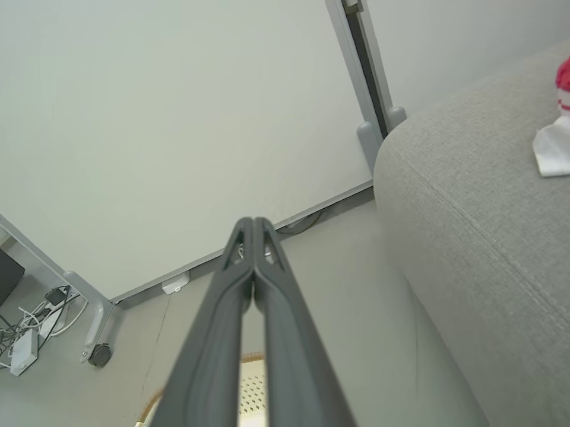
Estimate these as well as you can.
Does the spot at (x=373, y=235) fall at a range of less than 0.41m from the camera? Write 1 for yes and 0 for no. 0
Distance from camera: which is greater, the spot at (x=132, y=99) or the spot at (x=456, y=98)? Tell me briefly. The spot at (x=132, y=99) is further away.
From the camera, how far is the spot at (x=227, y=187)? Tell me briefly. 0.771m.
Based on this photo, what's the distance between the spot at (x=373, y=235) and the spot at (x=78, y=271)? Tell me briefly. Straight line: 0.891m.
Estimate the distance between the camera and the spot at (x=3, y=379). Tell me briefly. That's 0.966m.
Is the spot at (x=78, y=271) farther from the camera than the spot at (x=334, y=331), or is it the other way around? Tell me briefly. Looks like the spot at (x=78, y=271).
